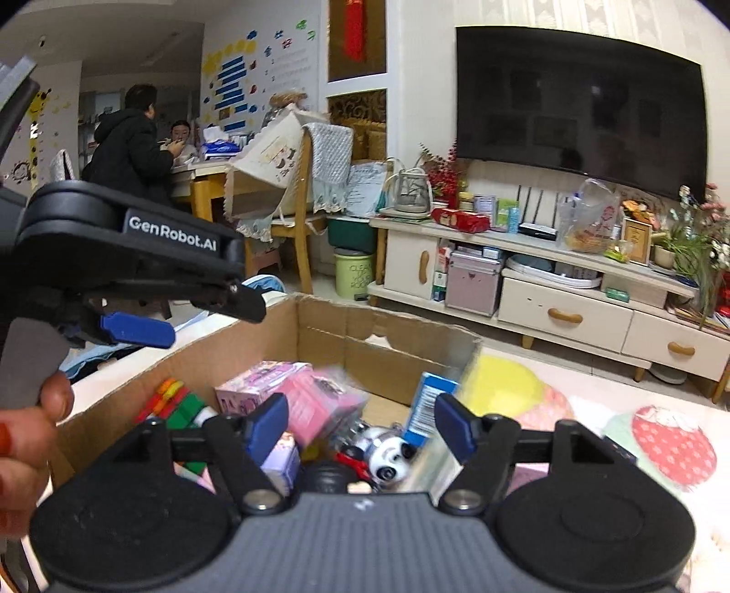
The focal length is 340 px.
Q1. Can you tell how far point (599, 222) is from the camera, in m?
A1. 0.973

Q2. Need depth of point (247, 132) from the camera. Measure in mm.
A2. 2017

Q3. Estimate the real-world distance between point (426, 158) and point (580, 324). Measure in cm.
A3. 98.6

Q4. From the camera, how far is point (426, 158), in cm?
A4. 143.5

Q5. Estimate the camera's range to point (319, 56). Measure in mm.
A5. 1507

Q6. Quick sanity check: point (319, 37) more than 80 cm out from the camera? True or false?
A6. True

